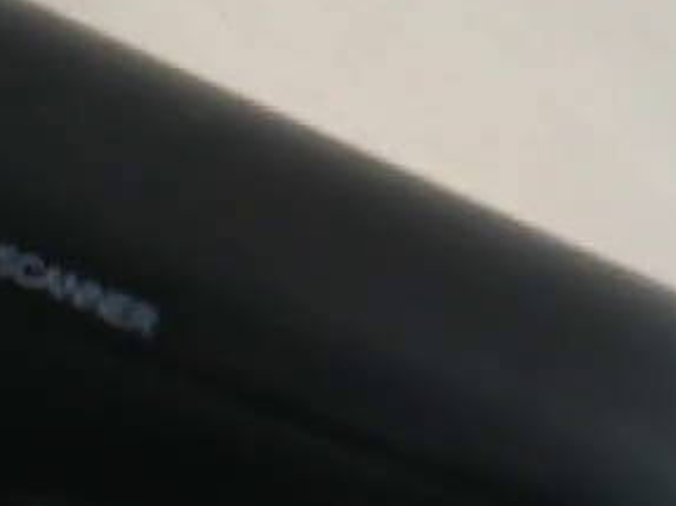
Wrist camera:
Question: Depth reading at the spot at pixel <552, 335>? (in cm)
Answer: ~9.2 cm

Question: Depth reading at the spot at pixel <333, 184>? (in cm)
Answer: ~9.0 cm

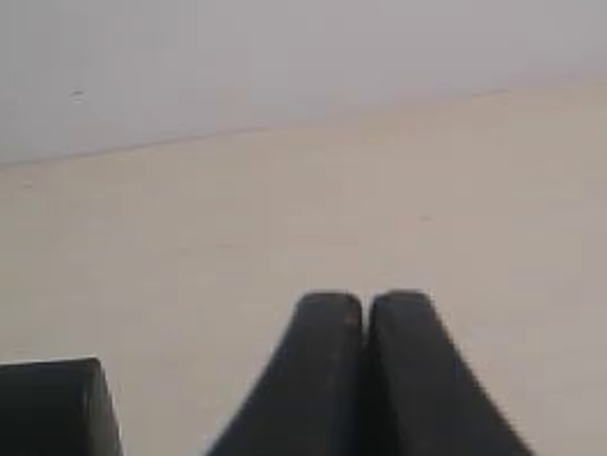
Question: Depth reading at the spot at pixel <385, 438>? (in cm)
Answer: ~9.5 cm

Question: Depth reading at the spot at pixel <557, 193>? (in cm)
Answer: ~59.0 cm

